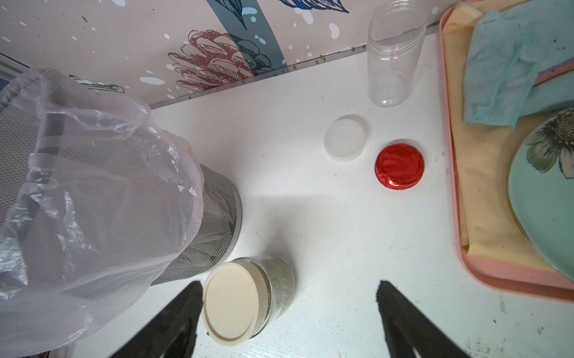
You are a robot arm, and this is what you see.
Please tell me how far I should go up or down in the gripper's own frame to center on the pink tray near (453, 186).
Down: 39mm.
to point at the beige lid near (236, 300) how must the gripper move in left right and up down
Left: 59mm, then down: 128mm.
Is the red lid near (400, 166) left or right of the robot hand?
Right.
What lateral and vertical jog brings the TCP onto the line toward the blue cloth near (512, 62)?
Right: 288mm, then up: 96mm.
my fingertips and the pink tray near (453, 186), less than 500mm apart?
Yes.
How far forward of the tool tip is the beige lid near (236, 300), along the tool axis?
80mm.
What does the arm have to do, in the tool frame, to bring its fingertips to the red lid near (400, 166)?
Right: 159mm, then down: 29mm, then forward: 205mm.
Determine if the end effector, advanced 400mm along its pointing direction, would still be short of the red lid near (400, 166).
No.
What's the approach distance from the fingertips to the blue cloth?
234mm.
